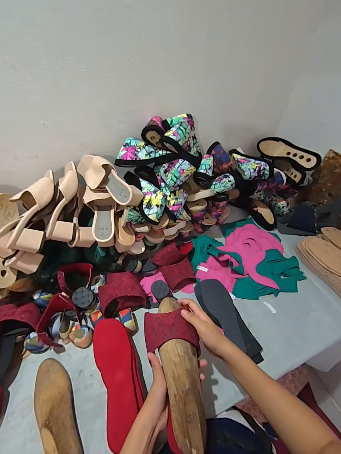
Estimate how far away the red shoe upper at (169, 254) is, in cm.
62.7
